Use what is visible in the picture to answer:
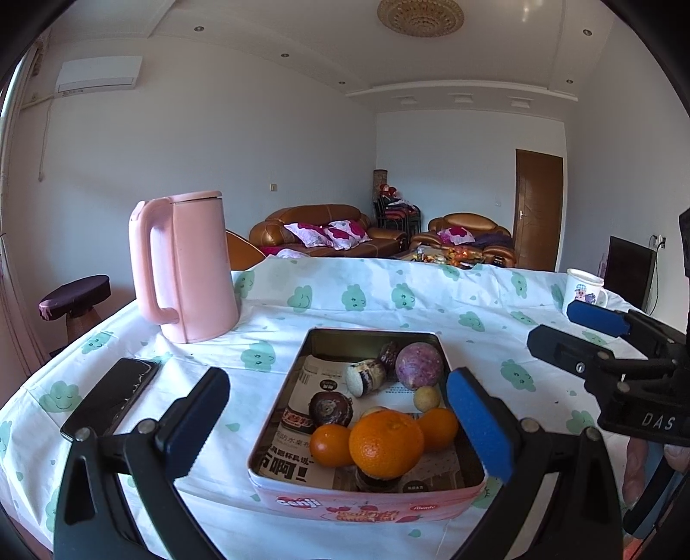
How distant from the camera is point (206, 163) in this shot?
207.4 cm

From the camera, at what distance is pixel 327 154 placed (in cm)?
343.1

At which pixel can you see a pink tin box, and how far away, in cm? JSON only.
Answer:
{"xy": [366, 501], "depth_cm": 11.3}

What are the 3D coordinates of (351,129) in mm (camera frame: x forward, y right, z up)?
(3756, 231, 2747)

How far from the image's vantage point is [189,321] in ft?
1.099

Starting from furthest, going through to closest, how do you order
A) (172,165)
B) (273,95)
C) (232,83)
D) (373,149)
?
1. (373,149)
2. (273,95)
3. (232,83)
4. (172,165)

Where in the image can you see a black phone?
[109,394]

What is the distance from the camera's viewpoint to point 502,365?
28.6 cm

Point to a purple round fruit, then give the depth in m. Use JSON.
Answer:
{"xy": [419, 365], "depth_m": 0.236}

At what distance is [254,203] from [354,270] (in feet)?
8.303

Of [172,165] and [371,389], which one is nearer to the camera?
[371,389]

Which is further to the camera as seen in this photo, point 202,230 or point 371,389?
point 202,230

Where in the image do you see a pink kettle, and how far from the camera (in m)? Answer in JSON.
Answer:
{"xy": [186, 267], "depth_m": 0.317}

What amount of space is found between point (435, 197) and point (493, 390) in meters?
4.530

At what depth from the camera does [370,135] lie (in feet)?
13.855

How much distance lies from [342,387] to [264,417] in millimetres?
88

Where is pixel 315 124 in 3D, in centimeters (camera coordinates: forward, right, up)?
(311.5, -30.4, 238.0)

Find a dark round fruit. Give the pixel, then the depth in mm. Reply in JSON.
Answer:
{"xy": [331, 407], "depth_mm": 205}

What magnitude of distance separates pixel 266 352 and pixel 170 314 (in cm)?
14.6

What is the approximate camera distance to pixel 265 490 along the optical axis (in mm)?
121

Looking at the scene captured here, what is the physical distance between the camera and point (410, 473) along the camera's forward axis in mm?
164

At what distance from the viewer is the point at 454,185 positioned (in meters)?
3.877

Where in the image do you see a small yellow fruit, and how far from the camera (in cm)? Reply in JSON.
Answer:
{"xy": [425, 398], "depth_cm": 21.8}
